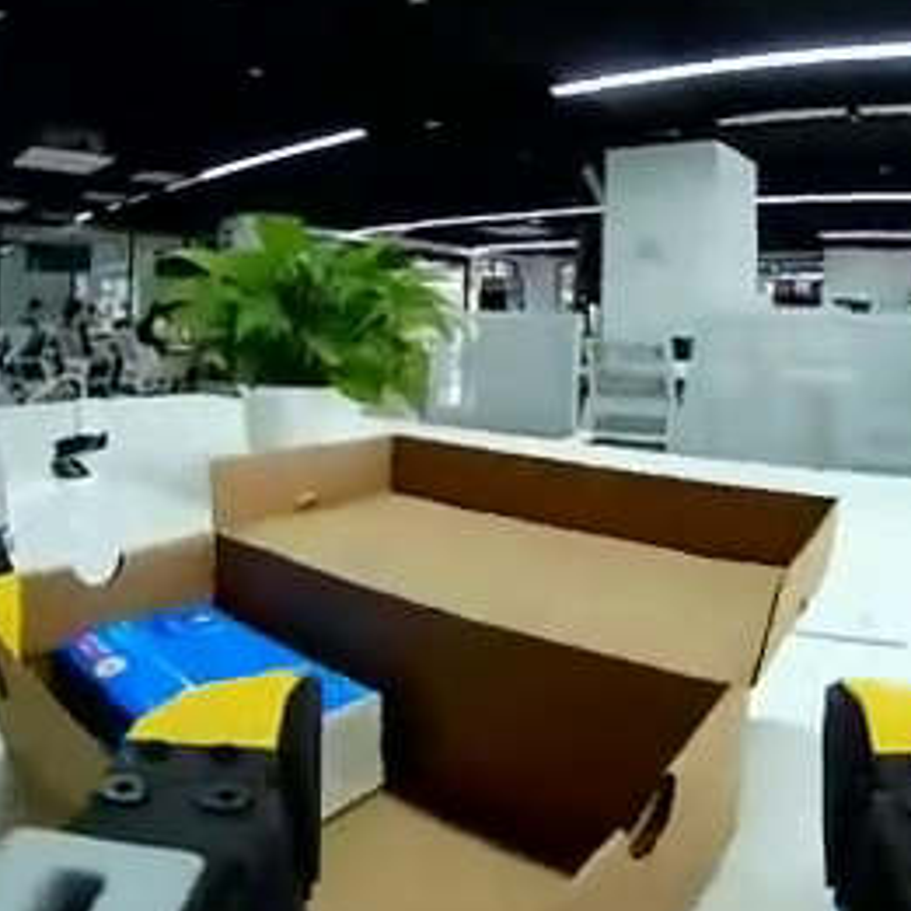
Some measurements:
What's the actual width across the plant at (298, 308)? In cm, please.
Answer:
18.3
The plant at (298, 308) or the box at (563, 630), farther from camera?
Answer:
plant
